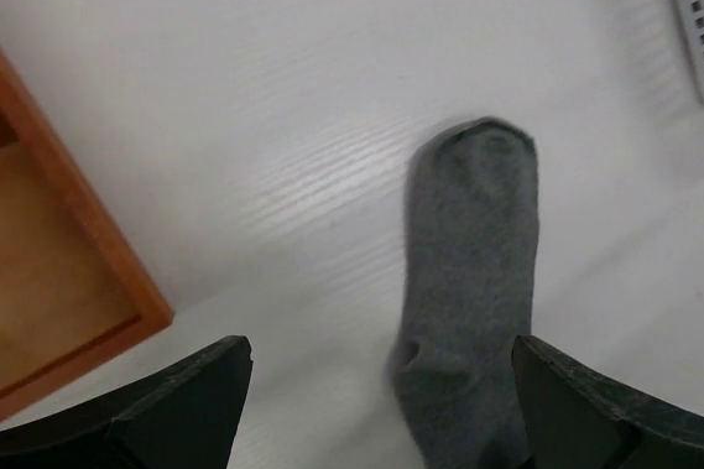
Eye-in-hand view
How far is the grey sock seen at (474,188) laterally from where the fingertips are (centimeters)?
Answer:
right 4.7 cm
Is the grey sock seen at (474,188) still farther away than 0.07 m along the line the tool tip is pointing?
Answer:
yes
